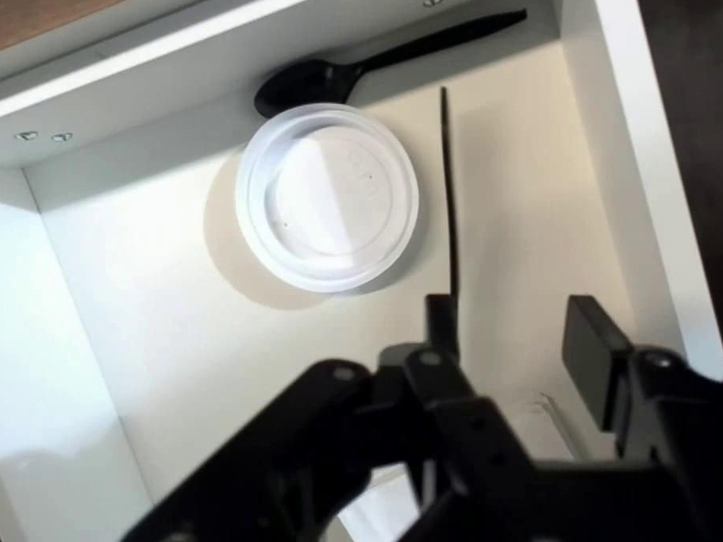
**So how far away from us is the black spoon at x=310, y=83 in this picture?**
28.7 cm

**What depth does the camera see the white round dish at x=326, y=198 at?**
30.1 cm

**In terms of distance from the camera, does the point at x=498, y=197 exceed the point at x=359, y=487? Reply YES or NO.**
YES

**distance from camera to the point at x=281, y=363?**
32.4 cm

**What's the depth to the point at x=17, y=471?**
28.6 cm

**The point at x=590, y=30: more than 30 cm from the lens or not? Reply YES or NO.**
NO

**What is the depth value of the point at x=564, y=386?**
29.4 cm

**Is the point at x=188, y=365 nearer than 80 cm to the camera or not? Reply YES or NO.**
YES

